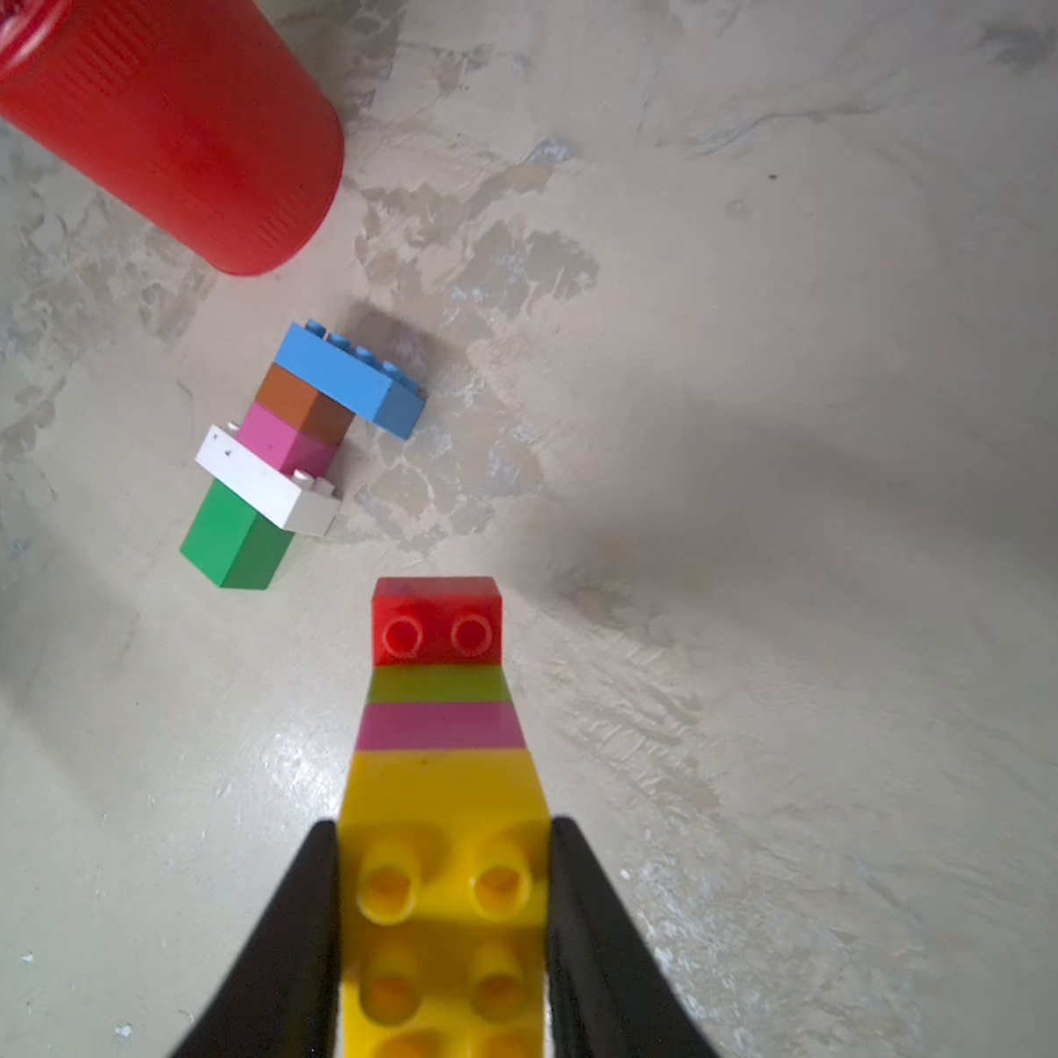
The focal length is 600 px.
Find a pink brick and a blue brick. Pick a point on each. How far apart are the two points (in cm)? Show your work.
Pink brick: pixel (289, 450), depth ≈ 27.1 cm
Blue brick: pixel (342, 368), depth ≈ 26.4 cm
Gap in the image plane ≈ 4.1 cm
Depth gap = 27.1 − 26.4 = 0.7 cm
Total distance = √(gap in the image plane² + depth gap²) = √(4.1² + 0.7²) = 4.2 cm
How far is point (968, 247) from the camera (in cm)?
20.8
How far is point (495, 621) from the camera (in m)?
0.148
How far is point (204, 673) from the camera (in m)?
0.316
